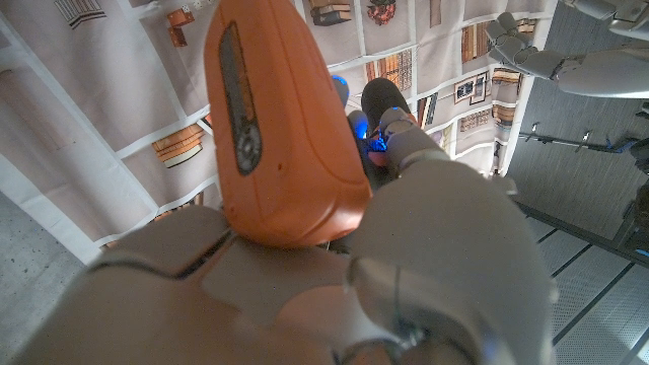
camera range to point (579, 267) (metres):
1.48
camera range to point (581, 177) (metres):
1.58
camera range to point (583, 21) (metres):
1.34
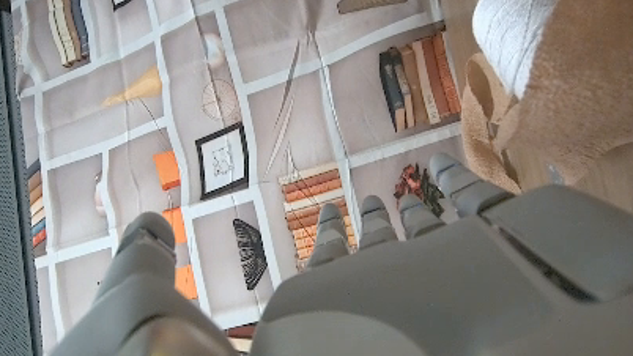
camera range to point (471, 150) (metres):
0.39
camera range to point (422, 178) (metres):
0.55
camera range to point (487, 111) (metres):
0.37
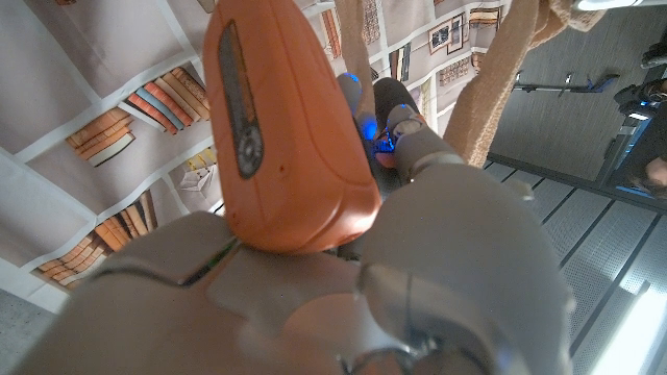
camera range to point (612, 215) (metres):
1.45
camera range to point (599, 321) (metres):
1.10
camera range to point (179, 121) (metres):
0.51
